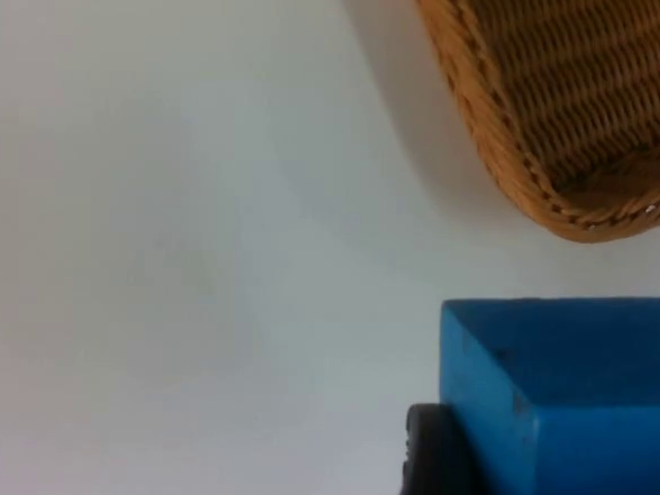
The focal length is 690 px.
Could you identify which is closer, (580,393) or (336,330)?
(580,393)

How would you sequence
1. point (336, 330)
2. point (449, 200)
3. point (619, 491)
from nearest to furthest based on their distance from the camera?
point (619, 491) < point (336, 330) < point (449, 200)

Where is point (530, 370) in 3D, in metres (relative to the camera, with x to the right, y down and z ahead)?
(0.026, 0.016, 0.089)

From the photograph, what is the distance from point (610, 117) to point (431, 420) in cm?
31.1

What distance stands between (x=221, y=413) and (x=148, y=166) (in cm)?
12.2

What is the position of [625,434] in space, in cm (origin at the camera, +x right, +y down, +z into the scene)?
(3.3, 2.1, 7.8)

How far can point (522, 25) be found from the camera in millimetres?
369

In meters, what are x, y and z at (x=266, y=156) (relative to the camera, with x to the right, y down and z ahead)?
(-0.031, -0.045, 0.342)

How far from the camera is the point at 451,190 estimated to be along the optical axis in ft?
1.174

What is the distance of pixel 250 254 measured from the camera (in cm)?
33.2

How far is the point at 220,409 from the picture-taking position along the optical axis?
316 millimetres

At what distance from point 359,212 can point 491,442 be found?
258 mm

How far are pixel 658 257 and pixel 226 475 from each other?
0.825 ft

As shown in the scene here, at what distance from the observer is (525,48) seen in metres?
0.367

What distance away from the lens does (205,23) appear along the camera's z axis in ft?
1.145

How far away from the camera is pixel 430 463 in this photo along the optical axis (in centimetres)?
9.1

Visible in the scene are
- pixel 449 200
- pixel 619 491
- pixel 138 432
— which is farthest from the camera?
pixel 449 200

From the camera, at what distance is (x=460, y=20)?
30.2cm

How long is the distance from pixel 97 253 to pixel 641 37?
0.307m

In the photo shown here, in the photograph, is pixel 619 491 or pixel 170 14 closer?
pixel 619 491

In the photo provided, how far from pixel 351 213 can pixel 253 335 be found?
0.256 ft

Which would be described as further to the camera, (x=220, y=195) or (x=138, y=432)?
(x=220, y=195)

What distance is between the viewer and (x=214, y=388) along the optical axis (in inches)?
12.49
